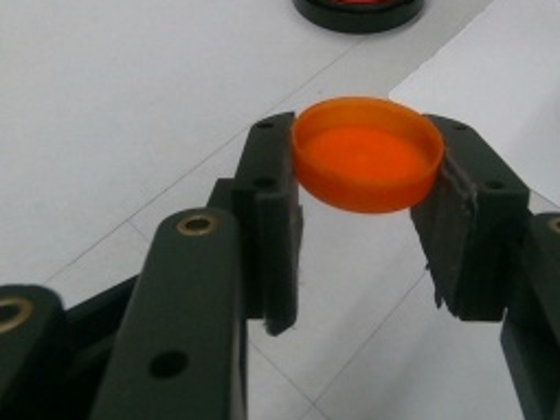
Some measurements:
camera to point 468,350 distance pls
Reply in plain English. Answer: 14.1 cm or so.
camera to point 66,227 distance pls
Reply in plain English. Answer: 17.8 cm or so.
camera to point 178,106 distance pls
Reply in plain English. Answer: 20.7 cm or so.
